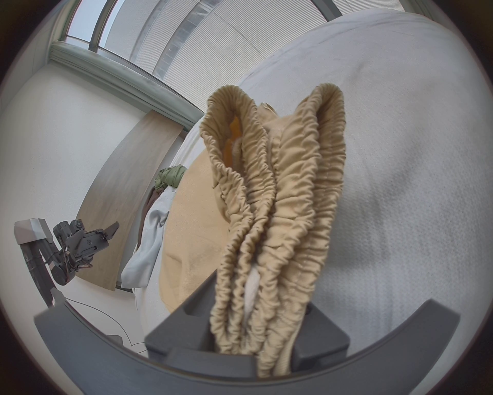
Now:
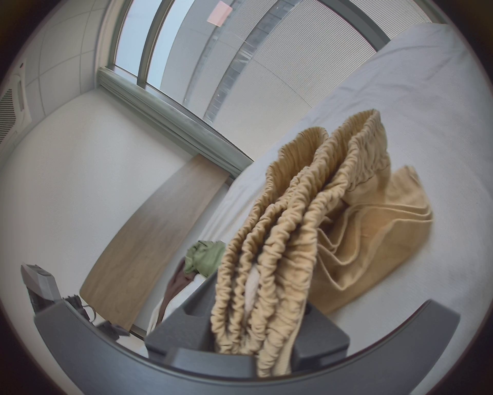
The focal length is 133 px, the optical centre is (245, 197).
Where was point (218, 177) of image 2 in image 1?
[172, 130]
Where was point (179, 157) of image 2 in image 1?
[133, 115]
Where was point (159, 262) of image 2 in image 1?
[129, 212]
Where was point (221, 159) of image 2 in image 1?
[175, 113]
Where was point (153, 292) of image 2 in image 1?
[129, 241]
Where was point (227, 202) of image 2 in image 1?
[183, 148]
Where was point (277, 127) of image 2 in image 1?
[227, 80]
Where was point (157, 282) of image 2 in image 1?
[130, 231]
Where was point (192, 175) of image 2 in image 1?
[147, 130]
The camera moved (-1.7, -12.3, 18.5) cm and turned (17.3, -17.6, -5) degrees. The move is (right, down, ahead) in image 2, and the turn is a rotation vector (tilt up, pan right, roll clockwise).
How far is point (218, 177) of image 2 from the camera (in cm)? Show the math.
Same point in image 1: (172, 130)
Lens distortion: too large to triangulate
Depth by eye ~ 123.6 cm
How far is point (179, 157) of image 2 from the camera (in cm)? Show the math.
Same point in image 1: (133, 115)
Lens distortion: too large to triangulate
Depth by eye ~ 121.3 cm
